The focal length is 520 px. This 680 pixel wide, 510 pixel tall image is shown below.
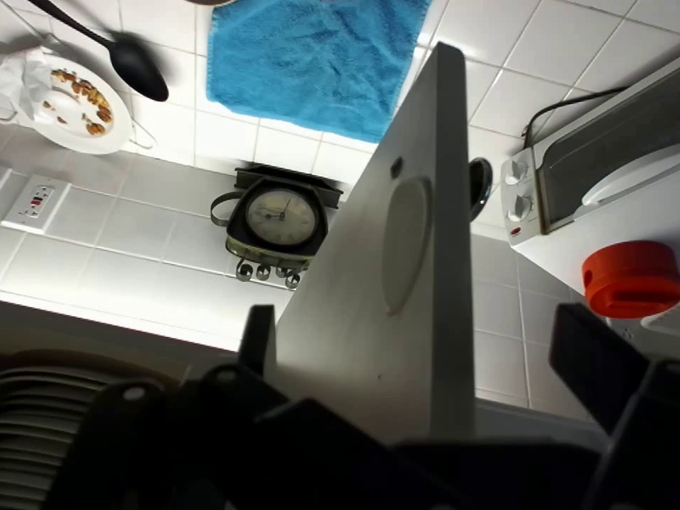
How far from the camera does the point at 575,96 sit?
31.10 inches

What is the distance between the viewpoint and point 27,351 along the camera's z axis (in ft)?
1.616

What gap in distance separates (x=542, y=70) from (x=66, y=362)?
717mm

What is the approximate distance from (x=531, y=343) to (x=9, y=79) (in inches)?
39.06

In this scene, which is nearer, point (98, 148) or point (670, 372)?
point (670, 372)

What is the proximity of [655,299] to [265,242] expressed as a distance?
1.915 feet

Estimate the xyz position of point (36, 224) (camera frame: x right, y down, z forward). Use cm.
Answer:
(-49.9, -5.1, 83.4)

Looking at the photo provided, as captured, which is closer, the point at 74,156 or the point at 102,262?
the point at 102,262

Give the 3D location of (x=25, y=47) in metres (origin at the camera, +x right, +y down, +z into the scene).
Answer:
(-0.496, -0.327, 0.803)

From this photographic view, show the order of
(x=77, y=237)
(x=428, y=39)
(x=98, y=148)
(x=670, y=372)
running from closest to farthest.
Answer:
(x=670, y=372) → (x=428, y=39) → (x=77, y=237) → (x=98, y=148)

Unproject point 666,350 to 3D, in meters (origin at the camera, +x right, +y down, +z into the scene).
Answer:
(0.631, 0.185, 1.038)

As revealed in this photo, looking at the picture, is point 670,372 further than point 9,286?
No

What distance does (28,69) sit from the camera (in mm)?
784

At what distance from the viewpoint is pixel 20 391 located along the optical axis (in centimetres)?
51.0

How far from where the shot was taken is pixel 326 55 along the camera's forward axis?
76.1 cm

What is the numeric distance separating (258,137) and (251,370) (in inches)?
32.90

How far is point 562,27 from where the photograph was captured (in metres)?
0.703

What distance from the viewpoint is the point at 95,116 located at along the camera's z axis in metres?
0.883

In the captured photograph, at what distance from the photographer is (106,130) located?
0.902 metres

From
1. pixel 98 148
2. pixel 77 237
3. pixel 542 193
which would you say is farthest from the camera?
pixel 98 148

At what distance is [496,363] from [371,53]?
56.3 centimetres

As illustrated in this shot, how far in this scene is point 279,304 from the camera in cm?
87.3

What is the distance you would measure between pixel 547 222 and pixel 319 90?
39.6cm
